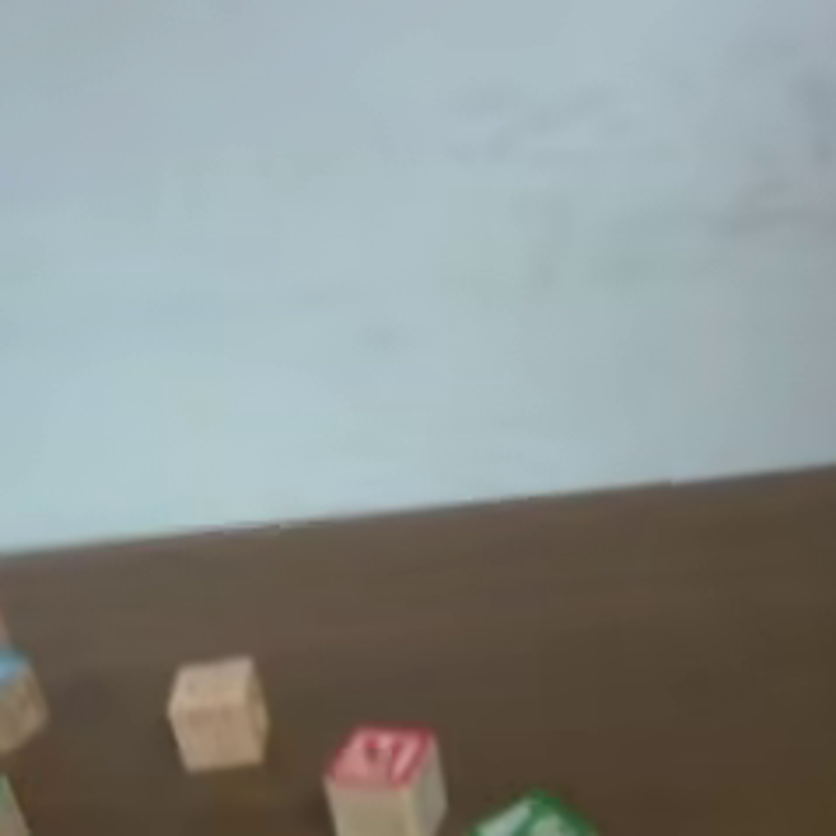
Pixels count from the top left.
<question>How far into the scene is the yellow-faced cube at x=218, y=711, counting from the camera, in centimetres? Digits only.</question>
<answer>43.5</answer>
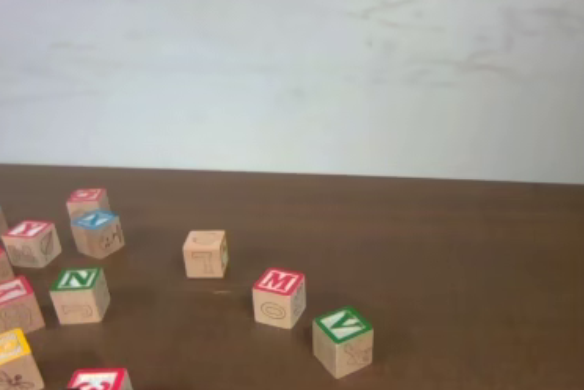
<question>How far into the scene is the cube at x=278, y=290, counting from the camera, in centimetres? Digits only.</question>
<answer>37.0</answer>
